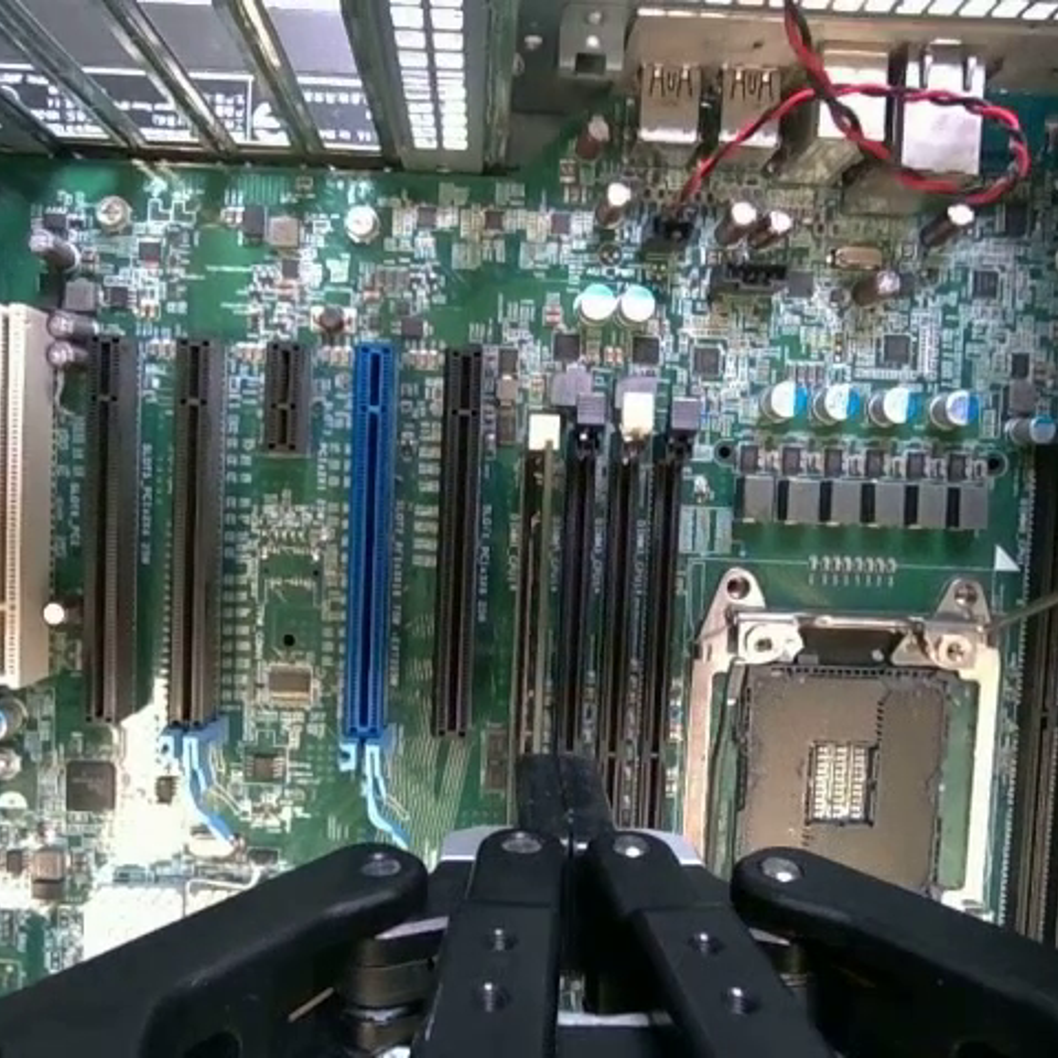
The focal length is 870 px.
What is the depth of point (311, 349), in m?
0.207
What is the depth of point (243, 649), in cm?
21.1
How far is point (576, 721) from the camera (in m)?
0.210
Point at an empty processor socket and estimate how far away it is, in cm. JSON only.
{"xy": [849, 761], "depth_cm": 21.2}
